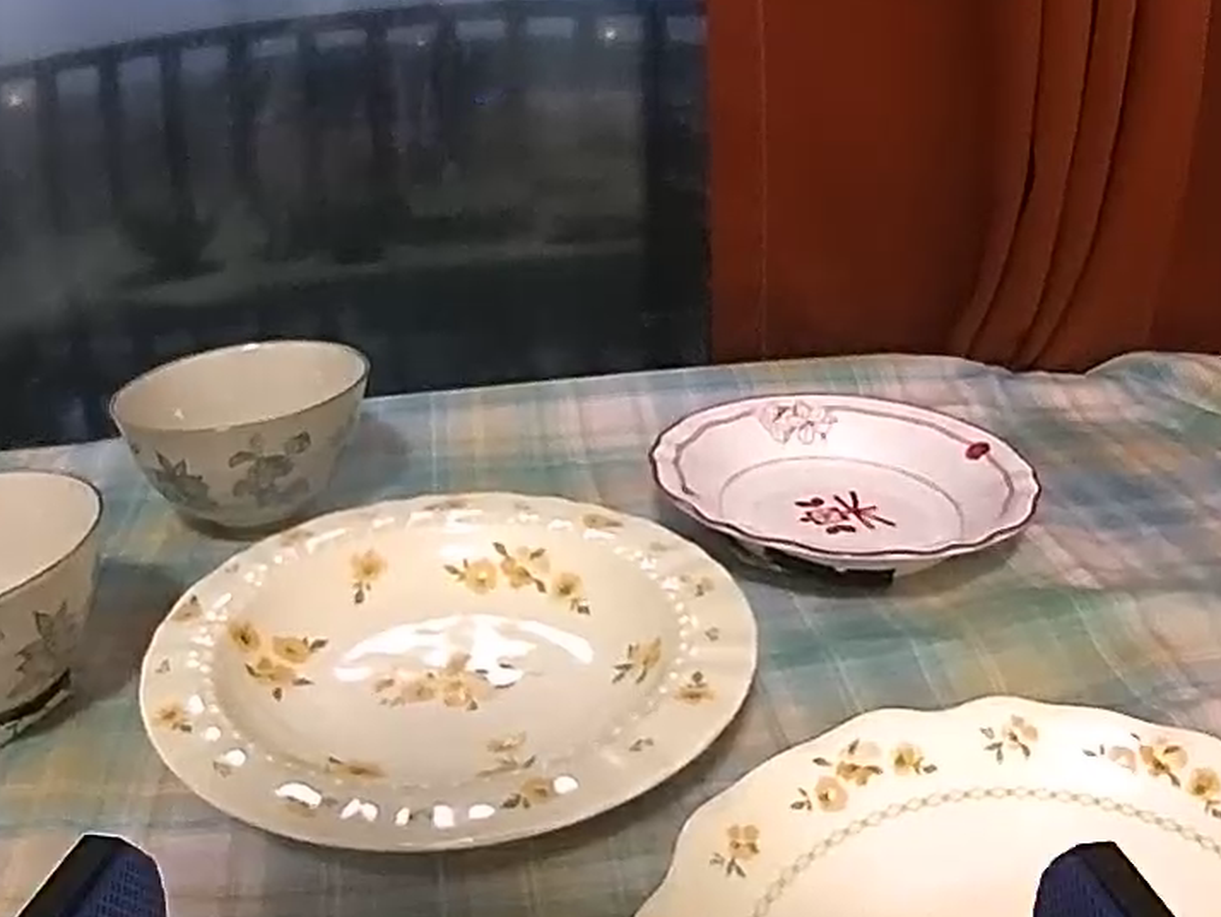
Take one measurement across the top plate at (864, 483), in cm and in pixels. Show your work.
Real span ~ 17.1 cm
Edge pixels: (654, 448), (1032, 511)
Span in the image = sqrt((1032 - 654)**2 + (511 - 448)**2) = 383 px
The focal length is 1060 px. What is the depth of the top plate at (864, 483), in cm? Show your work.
Distance from the camera = focal length * real span / span in the image = 1060 * 17.1 / 383 = 47.3 cm
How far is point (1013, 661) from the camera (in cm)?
36.8
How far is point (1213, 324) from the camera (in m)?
0.62
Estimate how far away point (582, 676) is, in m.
0.36
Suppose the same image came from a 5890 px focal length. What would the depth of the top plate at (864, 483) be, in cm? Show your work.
Distance from the camera = focal length * real span / span in the image = 5890 * 17.1 / 383 = 263.0 cm
